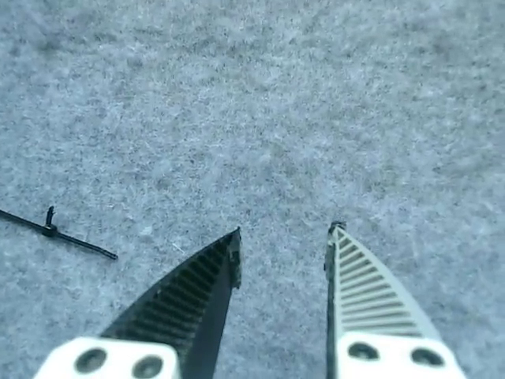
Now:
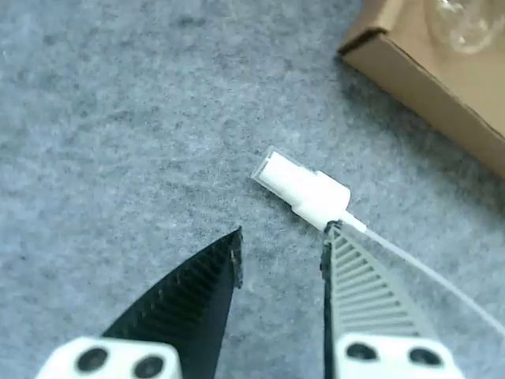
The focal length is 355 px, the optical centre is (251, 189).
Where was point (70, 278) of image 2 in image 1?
[330, 167]
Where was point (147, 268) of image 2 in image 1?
[411, 144]
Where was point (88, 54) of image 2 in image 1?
out of view
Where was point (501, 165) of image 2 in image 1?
out of view
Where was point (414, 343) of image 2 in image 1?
on the gripper
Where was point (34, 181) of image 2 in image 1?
[283, 74]
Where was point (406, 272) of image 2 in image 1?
out of view
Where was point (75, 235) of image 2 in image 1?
[329, 121]
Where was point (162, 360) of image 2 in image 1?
on the gripper
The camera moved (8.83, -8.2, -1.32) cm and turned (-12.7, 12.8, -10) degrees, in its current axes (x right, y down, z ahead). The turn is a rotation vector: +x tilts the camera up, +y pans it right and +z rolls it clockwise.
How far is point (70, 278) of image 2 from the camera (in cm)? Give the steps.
In image 1: (330, 167)
Lens distortion: small
Corrected for the turn = (330, 167) rotated by (12.7, -12.8, 10) degrees = (260, 95)
Shift in x = 260 - 70 = 190 px
Pixels from centre = 260 - 251 = 9 px
Depth = (focal length * move right - pixels from centre * move ahead) / shift = (355 * 8.83 - 9 * (-1.32)) / 190 = (3134.65 - (-11.88)) / 190 = 3146.53 / 190 = 16.6 cm
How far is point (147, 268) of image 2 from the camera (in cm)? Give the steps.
In image 1: (411, 144)
Lens distortion: small
Corrected for the turn = (411, 144) rotated by (12.7, -12.8, 10) degrees = (340, 89)
Shift in x = 340 - 147 = 193 px
Pixels from centre = 340 - 251 = 89 px
Depth = (focal length * move right - pixels from centre * move ahead) / shift = (355 * 8.83 - 89 * (-1.32)) / 193 = (3134.65 - (-117.48)) / 193 = 3252.13 / 193 = 16.9 cm
